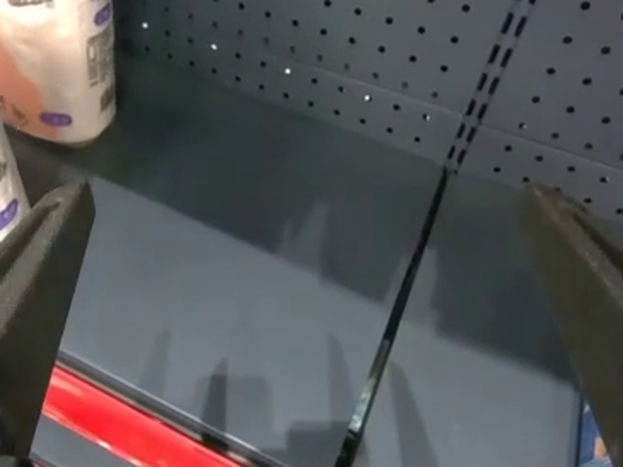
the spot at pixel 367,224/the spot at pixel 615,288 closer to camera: spot at pixel 615,288
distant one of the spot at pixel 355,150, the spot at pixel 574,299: spot at pixel 355,150
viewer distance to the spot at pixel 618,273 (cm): 10.4
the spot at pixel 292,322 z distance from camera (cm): 38.0
